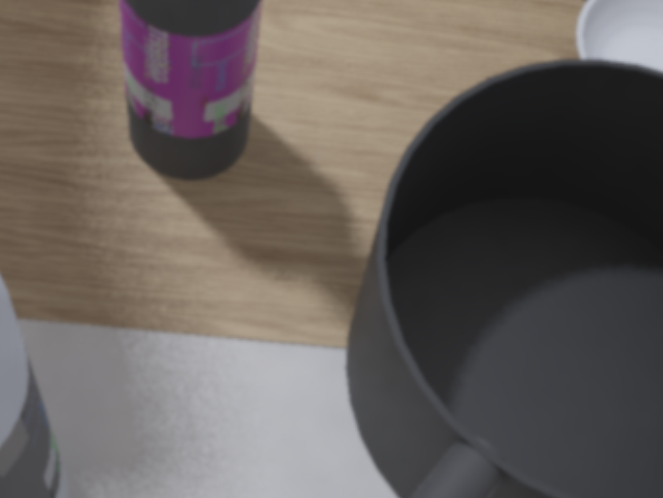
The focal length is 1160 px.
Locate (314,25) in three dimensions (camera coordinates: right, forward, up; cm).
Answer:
(-0.9, 62.8, 11.9)

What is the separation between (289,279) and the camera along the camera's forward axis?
1.832 feet

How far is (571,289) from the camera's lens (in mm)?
570

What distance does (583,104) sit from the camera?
1.705 ft

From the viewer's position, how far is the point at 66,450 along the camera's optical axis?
1.672ft

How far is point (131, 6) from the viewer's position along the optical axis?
0.474 m

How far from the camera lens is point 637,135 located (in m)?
0.533

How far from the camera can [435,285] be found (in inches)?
22.12

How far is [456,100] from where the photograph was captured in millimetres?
476

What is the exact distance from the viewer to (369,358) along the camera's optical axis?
1.549 feet
